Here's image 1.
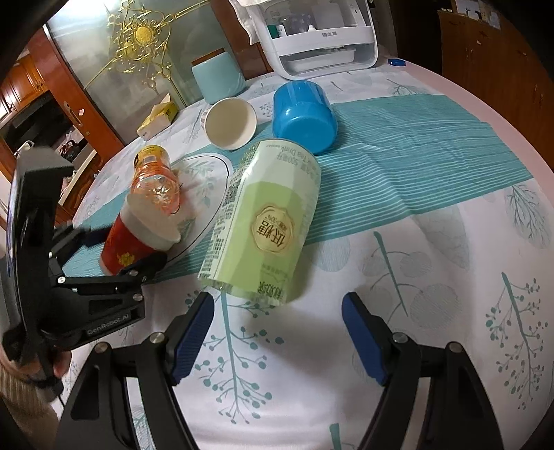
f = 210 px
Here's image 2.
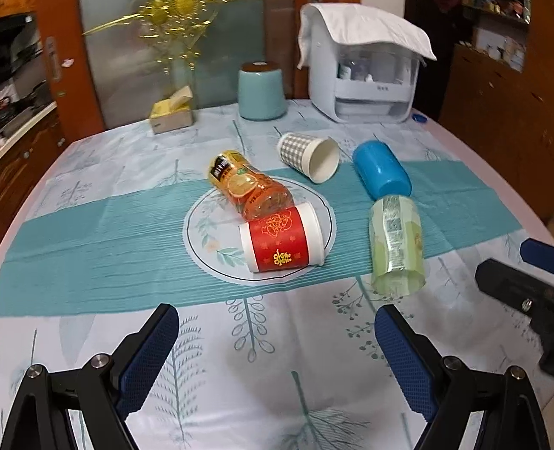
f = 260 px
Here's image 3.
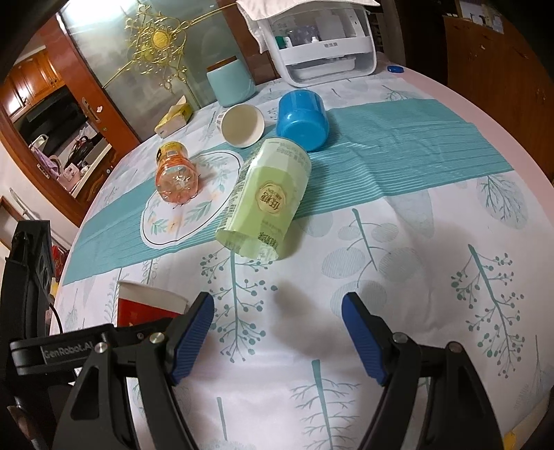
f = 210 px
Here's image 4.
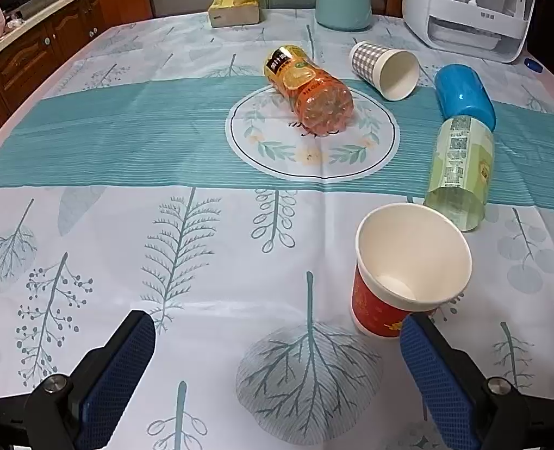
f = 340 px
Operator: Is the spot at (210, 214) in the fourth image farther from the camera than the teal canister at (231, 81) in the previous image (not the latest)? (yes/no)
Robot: no
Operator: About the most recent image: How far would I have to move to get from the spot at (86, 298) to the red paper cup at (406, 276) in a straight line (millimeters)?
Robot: 247 millimeters
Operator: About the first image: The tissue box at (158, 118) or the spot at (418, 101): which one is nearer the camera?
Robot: the spot at (418, 101)
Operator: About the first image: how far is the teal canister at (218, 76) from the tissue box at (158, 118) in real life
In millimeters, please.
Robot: 208 millimeters
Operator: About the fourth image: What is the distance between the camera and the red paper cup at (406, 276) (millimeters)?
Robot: 191 millimeters
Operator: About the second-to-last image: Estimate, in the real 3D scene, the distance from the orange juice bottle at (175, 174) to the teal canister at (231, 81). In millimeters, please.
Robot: 361 millimeters
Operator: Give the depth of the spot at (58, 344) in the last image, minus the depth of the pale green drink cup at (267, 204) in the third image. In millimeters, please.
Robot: 56 millimeters
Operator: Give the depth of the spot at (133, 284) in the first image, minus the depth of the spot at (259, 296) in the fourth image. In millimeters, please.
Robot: -115 millimeters
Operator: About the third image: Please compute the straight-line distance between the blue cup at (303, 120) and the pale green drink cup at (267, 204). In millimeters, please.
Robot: 135 millimeters
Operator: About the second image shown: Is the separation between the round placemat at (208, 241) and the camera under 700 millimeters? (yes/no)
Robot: yes
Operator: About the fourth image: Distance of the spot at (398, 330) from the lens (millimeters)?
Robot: 198 millimeters
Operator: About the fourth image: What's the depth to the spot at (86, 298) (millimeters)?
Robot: 244 millimeters
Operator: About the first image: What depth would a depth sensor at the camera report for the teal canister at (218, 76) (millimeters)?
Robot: 371 millimeters
